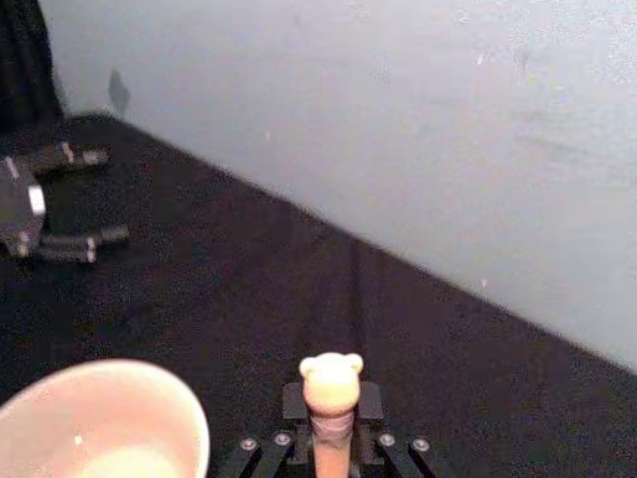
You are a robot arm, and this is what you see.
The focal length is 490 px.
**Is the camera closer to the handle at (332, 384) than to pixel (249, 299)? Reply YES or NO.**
YES

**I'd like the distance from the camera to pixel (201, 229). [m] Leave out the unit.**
0.549

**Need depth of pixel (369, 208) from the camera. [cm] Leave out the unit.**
52.3

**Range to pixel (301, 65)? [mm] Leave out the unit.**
497

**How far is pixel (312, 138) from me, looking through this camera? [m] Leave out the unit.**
0.533

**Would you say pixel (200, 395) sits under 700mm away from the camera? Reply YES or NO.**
YES

